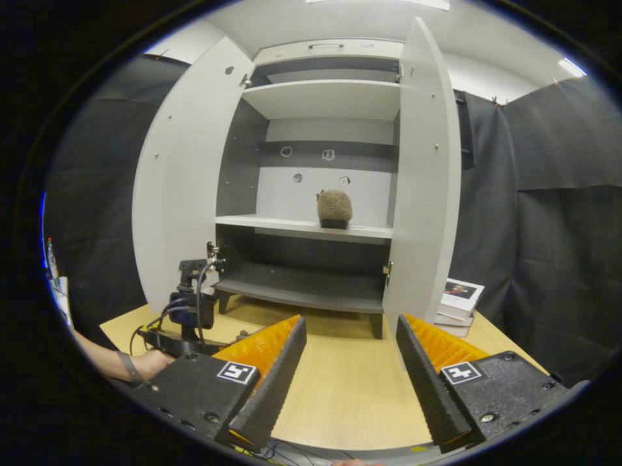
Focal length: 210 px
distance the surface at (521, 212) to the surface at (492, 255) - 13.1 inches
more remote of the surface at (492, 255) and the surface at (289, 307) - The surface at (492, 255)
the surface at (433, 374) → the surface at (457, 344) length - 1.2 inches
